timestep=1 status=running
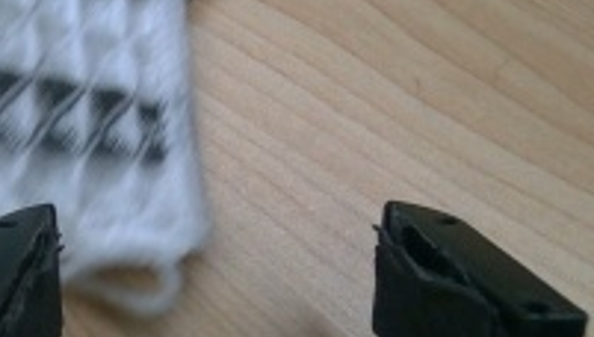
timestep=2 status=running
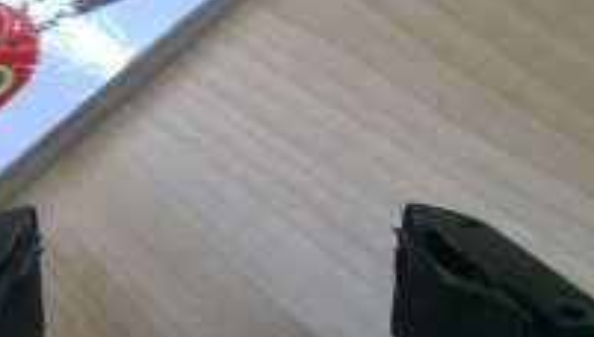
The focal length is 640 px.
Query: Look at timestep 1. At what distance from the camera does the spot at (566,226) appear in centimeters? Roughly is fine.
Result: 14 centimetres
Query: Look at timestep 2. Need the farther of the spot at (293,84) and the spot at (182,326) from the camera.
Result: the spot at (293,84)
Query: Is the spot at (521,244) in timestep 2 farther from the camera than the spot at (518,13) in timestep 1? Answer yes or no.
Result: no
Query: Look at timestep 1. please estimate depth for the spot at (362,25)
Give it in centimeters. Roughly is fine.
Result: 16 centimetres
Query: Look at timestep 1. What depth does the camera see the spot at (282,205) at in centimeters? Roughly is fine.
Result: 13 centimetres
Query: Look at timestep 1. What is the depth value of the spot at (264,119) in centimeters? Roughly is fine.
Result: 14 centimetres
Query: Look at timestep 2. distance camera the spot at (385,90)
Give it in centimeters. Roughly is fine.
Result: 16 centimetres
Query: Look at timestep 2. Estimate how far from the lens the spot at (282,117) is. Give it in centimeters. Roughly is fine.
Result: 15 centimetres
